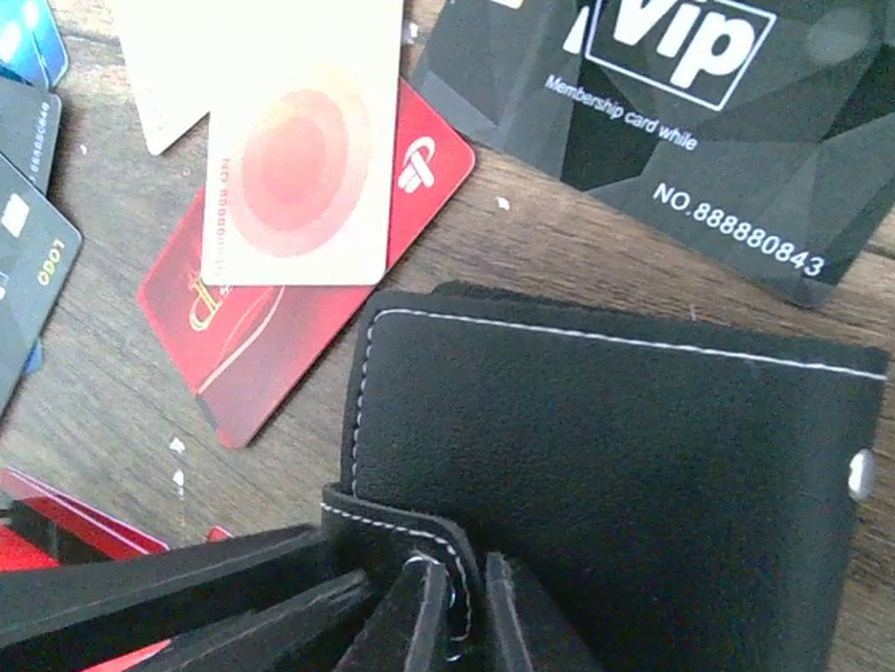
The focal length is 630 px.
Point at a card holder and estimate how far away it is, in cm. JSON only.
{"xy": [664, 467], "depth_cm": 9.1}
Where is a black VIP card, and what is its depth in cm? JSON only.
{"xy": [754, 121], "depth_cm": 10.2}
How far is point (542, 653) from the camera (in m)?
0.067
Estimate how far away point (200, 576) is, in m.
0.099
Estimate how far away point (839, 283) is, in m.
0.097
